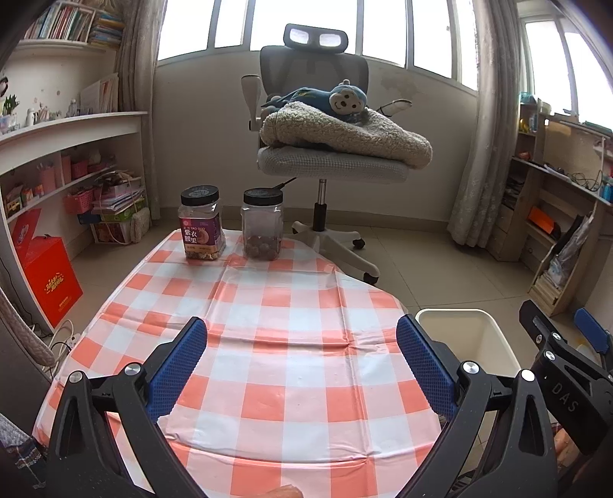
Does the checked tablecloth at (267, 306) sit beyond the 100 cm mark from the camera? no
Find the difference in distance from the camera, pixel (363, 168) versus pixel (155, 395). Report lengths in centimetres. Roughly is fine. 55 cm
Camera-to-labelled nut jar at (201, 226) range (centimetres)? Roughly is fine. 51 cm
